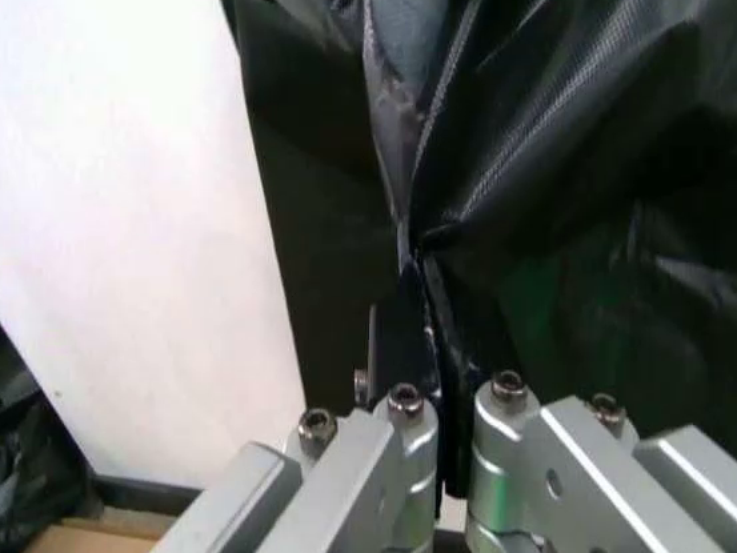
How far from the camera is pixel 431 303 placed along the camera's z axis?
0.12 m

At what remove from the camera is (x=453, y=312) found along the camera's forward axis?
11.1 centimetres

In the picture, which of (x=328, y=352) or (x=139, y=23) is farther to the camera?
(x=139, y=23)

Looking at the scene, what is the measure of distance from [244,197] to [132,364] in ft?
0.98

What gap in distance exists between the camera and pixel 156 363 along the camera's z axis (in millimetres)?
546

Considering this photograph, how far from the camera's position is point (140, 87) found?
0.38m

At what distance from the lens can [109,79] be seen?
0.39 meters

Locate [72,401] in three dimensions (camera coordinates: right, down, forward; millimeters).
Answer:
(-455, 145, 673)

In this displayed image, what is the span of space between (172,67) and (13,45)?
18.3cm

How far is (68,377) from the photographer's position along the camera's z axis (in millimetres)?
644

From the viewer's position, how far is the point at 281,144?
0.761 feet

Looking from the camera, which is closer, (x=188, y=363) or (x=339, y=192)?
(x=339, y=192)

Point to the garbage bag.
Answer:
(557, 156)

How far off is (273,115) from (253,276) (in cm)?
21.7

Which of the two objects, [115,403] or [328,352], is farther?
[115,403]

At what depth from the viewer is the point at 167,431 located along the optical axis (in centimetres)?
60.7

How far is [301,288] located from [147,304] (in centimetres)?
32.3

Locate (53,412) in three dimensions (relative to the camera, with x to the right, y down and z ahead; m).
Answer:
(-0.517, 0.168, 0.719)
